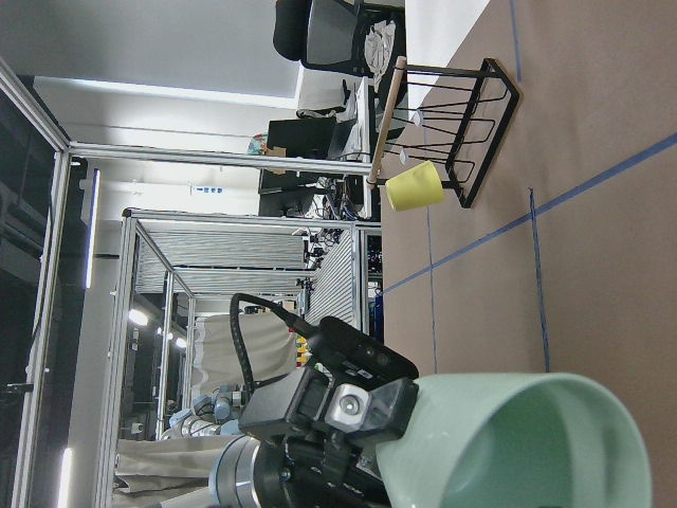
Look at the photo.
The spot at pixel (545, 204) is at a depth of 26.2 inches.
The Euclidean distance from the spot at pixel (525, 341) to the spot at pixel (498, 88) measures 16.0 inches.
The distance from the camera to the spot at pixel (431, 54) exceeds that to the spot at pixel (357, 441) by 45.5 inches.
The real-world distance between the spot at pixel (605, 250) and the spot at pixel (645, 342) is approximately 4.4 inches.
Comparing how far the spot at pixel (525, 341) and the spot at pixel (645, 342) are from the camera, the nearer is the spot at pixel (645, 342).
